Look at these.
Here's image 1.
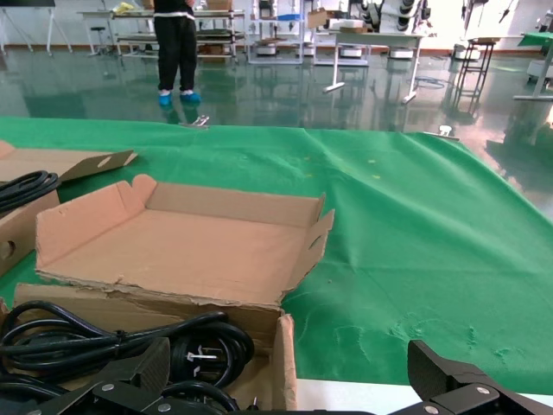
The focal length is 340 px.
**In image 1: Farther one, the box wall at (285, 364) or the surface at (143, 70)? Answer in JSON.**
{"answer": "surface at (143, 70)"}

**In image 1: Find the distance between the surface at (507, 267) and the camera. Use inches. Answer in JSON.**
{"answer_in": 14.2}

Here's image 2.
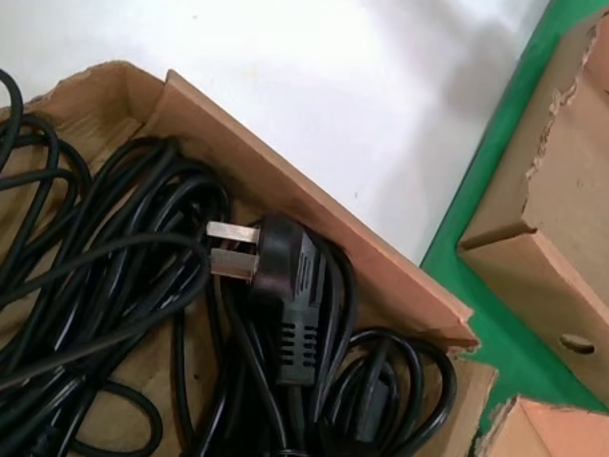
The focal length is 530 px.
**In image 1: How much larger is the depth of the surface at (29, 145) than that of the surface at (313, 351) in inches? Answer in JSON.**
{"answer_in": 14.8}

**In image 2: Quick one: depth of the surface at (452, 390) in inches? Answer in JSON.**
{"answer_in": 9.8}

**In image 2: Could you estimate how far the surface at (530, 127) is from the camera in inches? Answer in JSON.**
{"answer_in": 13.6}

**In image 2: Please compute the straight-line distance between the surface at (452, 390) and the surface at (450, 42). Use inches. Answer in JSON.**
{"answer_in": 10.7}

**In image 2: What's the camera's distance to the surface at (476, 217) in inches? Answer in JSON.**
{"answer_in": 12.7}

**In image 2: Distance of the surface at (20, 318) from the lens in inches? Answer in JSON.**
{"answer_in": 7.9}

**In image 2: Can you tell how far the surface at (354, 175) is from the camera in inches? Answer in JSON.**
{"answer_in": 12.5}

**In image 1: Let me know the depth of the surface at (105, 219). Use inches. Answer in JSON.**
{"answer_in": 15.5}

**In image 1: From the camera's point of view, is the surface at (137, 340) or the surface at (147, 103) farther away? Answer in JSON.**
{"answer": "surface at (147, 103)"}

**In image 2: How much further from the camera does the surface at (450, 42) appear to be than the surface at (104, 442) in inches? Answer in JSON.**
{"answer_in": 7.9}

